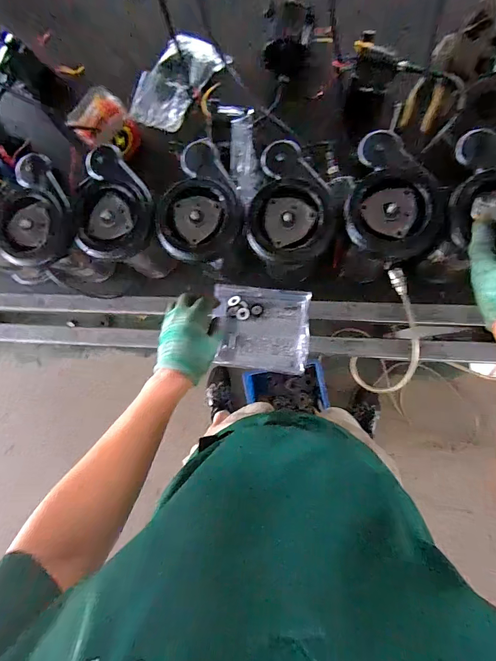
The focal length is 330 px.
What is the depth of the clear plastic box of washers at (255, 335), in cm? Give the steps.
Opposite edges: (213, 327), (309, 327)
Actual size ≈ 17.1 cm
Size in pixels = 309 - 213 = 96 px
Distance from the camera = focal length × actual size / size in pixels = 330 × 17.1 / 96 = 58.8 cm
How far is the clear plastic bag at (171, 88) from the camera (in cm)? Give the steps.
Opposite edges: (205, 41), (143, 125)
Actual size ≈ 20.6 cm
Size in pixels = √((205 - 143)² + (125 - 41)²) = 104 px
Distance from the camera = focal length × actual size / size in pixels = 330 × 20.6 / 104 = 65.4 cm
